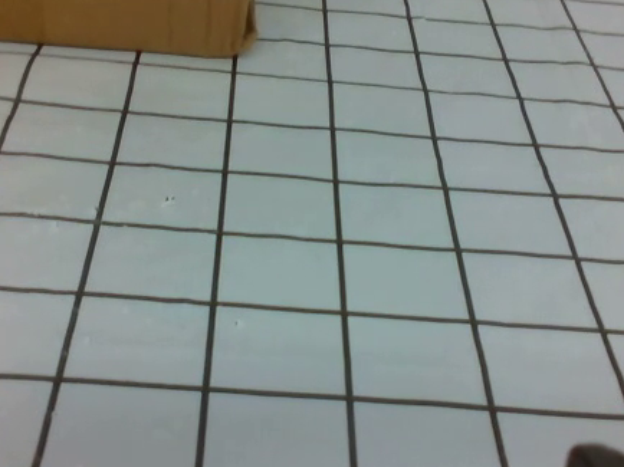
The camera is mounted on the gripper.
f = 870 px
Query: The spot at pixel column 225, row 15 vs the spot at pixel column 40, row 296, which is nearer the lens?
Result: The spot at pixel column 40, row 296, by the look of it.
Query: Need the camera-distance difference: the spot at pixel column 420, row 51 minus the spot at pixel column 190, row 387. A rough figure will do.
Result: The spot at pixel column 420, row 51 is farther by 0.19 metres.
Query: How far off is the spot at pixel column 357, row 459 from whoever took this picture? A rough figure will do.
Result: About 0.27 metres from the camera.
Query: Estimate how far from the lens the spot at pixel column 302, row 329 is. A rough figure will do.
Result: Roughly 0.31 metres from the viewpoint.
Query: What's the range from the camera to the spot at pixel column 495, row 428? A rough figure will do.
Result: 0.29 metres from the camera.
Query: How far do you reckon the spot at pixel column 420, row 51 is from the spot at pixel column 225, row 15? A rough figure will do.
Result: Looks like 0.11 metres.
